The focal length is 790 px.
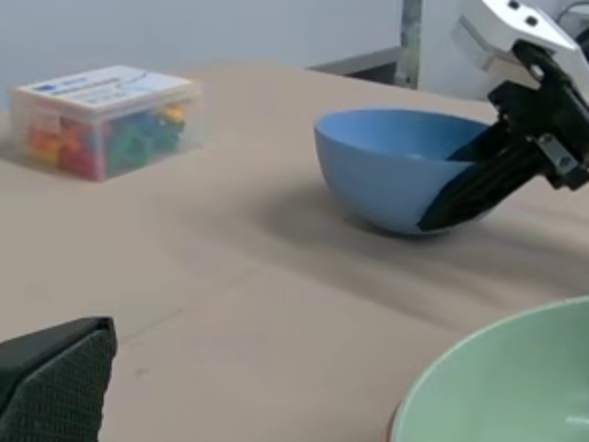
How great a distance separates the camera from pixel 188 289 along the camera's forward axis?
0.424 m

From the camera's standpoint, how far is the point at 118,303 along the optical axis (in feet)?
1.349

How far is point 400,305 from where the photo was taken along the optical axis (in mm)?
402

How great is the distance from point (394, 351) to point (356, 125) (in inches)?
8.58

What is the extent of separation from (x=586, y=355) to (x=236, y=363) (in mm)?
155

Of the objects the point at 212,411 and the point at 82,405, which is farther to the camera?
the point at 212,411

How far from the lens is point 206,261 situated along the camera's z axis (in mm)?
456

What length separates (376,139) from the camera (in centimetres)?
54.7

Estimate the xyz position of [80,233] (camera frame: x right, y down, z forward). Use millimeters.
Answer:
(-132, 8, 495)

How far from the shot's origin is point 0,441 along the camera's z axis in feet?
0.219

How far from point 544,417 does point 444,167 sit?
0.192m

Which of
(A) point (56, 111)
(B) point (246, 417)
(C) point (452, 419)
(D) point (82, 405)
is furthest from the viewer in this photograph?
(A) point (56, 111)

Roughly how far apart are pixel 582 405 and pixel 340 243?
223mm

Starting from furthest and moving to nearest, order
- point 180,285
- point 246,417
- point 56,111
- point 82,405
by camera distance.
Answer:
point 56,111 → point 180,285 → point 246,417 → point 82,405

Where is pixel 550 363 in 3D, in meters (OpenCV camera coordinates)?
(0.089, 0.049, 0.270)

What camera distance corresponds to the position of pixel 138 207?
0.533 meters

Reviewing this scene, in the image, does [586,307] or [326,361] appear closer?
[586,307]

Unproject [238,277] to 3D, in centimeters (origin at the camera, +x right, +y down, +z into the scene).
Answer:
(-3.0, 3.1, 43.6)

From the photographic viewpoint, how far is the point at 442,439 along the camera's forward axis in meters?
0.245

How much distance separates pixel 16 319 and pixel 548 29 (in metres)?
0.298

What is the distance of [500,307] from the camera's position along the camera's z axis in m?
0.395

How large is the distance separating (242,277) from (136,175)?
0.191m

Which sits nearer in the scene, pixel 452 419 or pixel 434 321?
pixel 452 419
